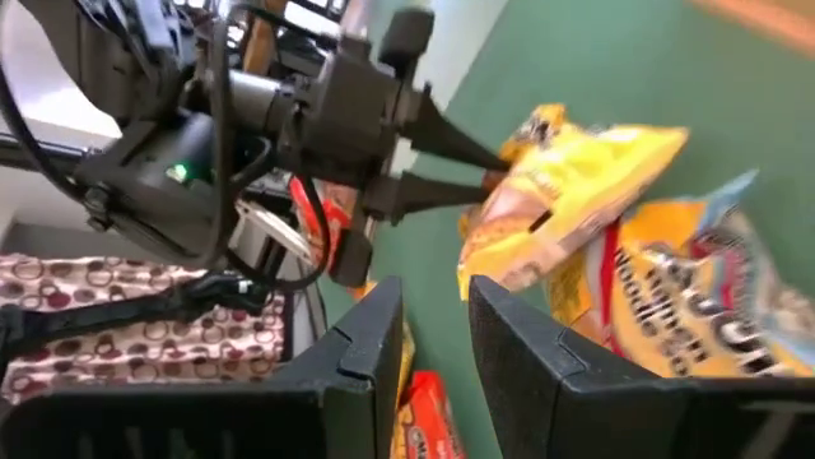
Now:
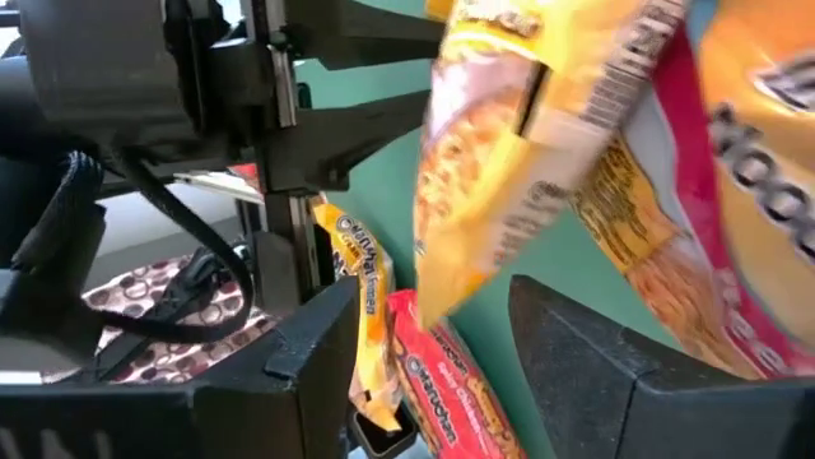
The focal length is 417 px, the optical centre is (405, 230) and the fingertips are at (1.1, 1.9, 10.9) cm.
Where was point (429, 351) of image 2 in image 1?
[434, 428]
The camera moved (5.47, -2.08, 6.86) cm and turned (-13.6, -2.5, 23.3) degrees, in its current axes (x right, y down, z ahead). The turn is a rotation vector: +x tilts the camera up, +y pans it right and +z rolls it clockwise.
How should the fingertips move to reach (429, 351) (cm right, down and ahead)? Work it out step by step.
In image 1: (434, 428)
Lens distortion: small
Without the rotation = (434, 428) rotated by (13.6, 2.5, -23.3) degrees = (501, 292)
Parallax in x = 501 - 429 = 72 px
Pixels from centre = 501 - 405 = 96 px
Depth = (focal length * move right - pixels from centre * move ahead) / parallax = (417 * 5.47 - 96 * 6.86) / 72 = (2280.99 - 658.56) / 72 = 1622.43 / 72 = 22.5 cm
Right of the camera = (x - centre x) * depth / focal length = (429 - 405) * 22.5 / 417 = 1.3 cm
Down from the camera = (y - centre y) * depth / focal length = (351 - 230) * 22.5 / 417 = 6.5 cm
From the fingertips = (right, down, depth) - fingertips = (1.3, 6.5, 22.5) - (1.1, 1.9, 10.9) = (0.2, 4.6, 11.6) cm
Is that point where the fingertips would close? no
